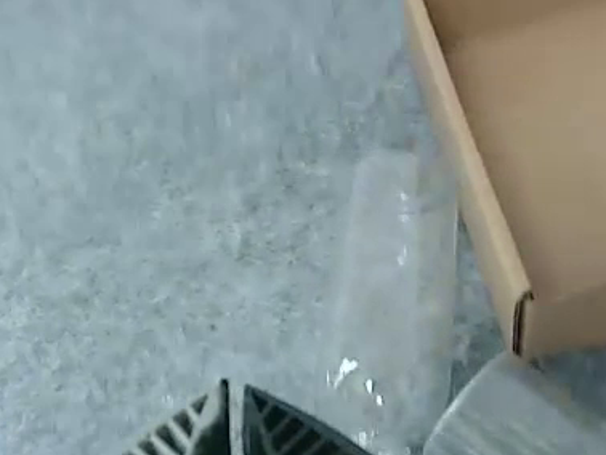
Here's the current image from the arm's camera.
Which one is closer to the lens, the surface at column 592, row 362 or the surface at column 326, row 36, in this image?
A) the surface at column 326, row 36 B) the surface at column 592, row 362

B

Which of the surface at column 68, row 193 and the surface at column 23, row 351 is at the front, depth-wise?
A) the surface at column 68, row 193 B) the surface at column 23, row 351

B

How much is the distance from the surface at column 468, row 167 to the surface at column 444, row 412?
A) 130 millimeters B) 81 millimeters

B

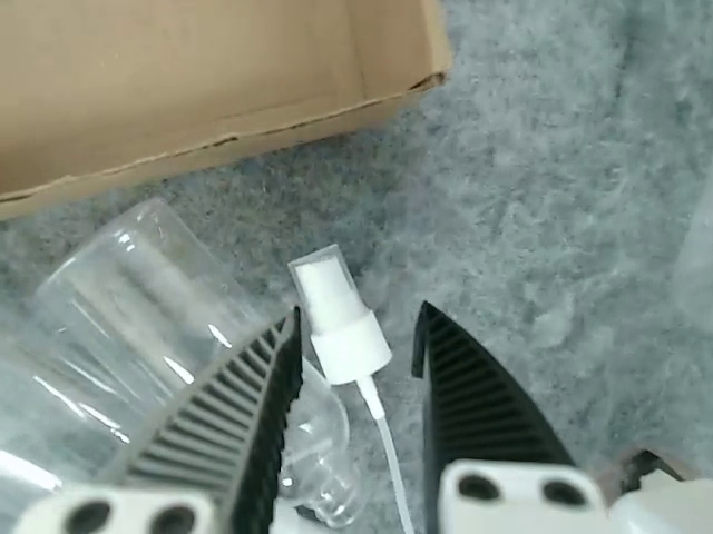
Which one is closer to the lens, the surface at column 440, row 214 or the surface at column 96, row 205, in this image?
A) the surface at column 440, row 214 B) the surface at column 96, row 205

B

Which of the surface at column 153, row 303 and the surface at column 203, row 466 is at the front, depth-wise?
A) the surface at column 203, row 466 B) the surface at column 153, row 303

A

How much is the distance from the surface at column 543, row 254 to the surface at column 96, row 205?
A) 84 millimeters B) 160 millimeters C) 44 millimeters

B

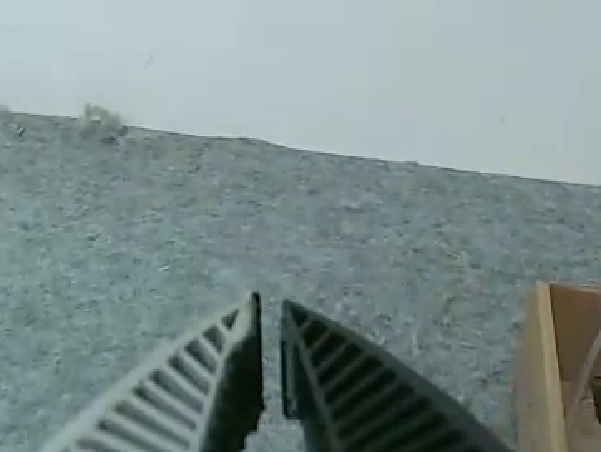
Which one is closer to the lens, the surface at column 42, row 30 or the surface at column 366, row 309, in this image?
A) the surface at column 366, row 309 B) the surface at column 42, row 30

A

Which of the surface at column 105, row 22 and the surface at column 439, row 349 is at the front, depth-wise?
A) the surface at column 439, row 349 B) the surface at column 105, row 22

A

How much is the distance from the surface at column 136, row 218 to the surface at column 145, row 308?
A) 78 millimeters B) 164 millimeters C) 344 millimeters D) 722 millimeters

A

